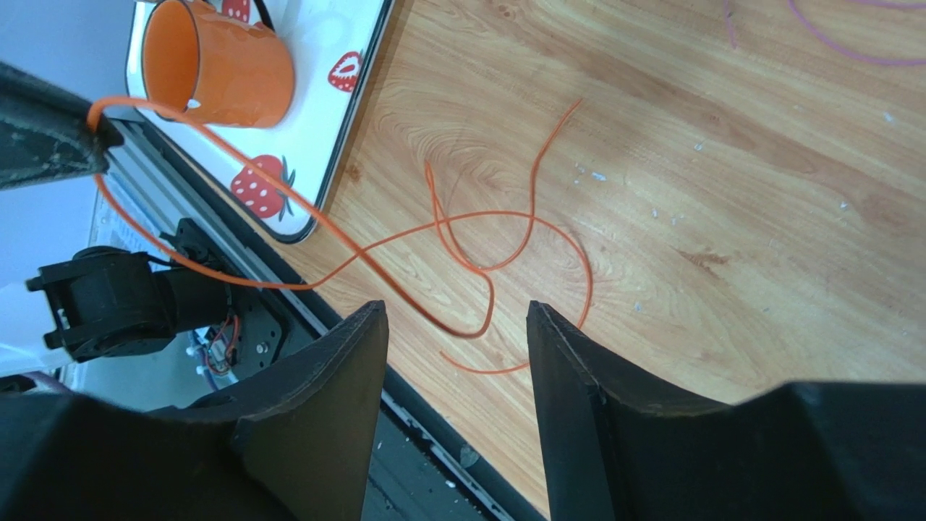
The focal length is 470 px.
Is the orange cup to the left of the tool center point of the end effector? True or false?
Answer: true
So if the orange cup located at x=217, y=62 were to go to where the strawberry tray located at x=329, y=31 is, what's that move in the camera's left/right, up/down and forward/back? (in inches)
Answer: 2.9 inches right, then 1.5 inches up, then 1.4 inches forward
